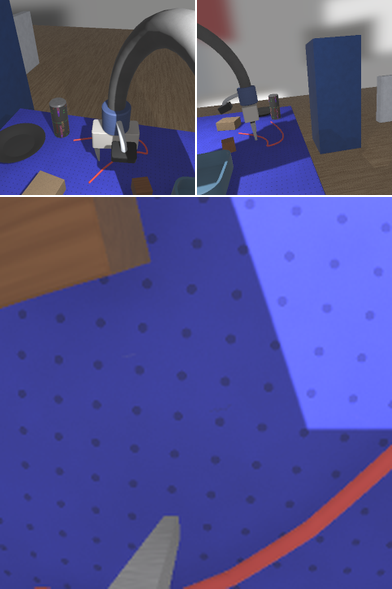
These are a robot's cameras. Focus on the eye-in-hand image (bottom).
point (57, 506) depth (from camera) ... 6.3 inches
the block at (29, 204) depth ... 3.5 inches
depth at point (272, 492) ... 5.8 inches
